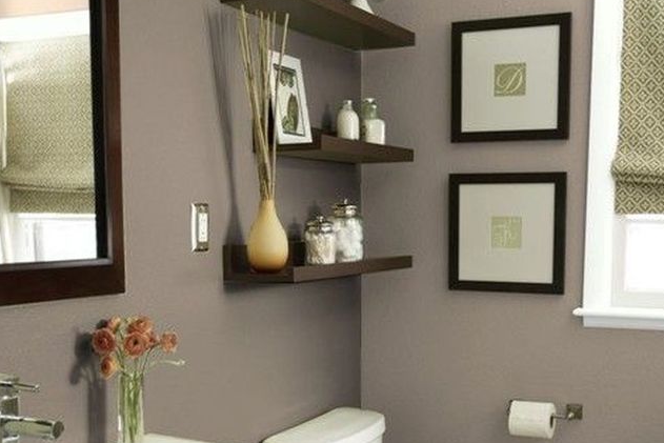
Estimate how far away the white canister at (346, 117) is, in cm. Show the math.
Endpoints: (347, 99), (347, 141)
True size: about 11.7 cm
Apparent size = 141 - 99 = 42 px
Focal length: about 990 px
Depth = focal length * true size / apparent size = 990 * 11.7 / 42 = 275.8 cm
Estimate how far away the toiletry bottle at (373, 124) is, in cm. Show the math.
Endpoints: (371, 97), (374, 144)
True size: about 14.0 cm
Apparent size = sqrt((374 - 371)^2 + (144 - 97)^2) = 47 px
Depth = focal length * true size / apparent size = 990 * 14.0 / 47 = 294.9 cm
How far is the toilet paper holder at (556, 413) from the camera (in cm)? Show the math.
Endpoints: (507, 409), (583, 412)
True size: about 22.8 cm
Apparent size = sqrt((583 - 507)^2 + (412 - 409)^2) = 76 px
Depth = focal length * true size / apparent size = 990 * 22.8 / 76 = 297.0 cm
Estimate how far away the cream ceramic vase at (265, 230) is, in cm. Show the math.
Endpoints: (268, 198), (267, 272)
True size: about 17.9 cm
Apparent size = sqrt((268 - 267)^2 + (272 - 198)^2) = 74 px
Depth = focal length * true size / apparent size = 990 * 17.9 / 74 = 239.5 cm
